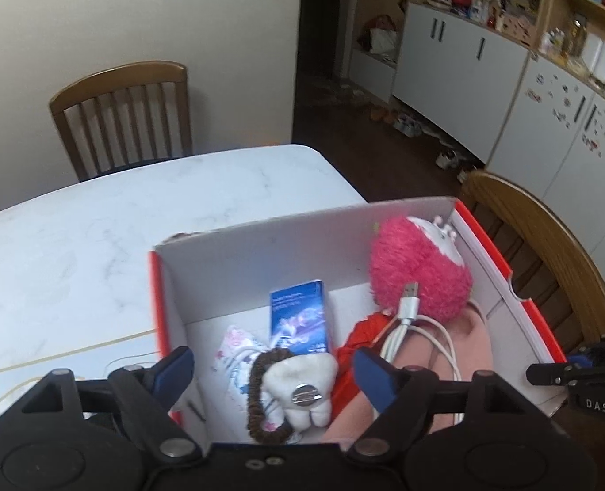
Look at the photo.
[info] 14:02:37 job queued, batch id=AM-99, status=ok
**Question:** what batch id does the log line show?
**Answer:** the log line shows batch id AM-99.

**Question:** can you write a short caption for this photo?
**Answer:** a robot gripper hovers over an open box of assorted small items on a dining table.

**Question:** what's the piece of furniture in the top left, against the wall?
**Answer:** a wooden chair

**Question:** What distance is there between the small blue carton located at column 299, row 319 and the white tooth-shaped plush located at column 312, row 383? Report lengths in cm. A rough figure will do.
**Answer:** About 7 cm.

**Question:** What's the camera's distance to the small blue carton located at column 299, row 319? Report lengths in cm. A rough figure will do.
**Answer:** I'd estimate 27 cm.

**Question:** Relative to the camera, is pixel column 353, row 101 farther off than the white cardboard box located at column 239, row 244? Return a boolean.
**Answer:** True

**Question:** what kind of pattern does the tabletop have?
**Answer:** it's white with faint grey marble-like veining.

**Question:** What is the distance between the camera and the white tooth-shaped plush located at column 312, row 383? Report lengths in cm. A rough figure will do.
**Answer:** 21 cm from the camera.

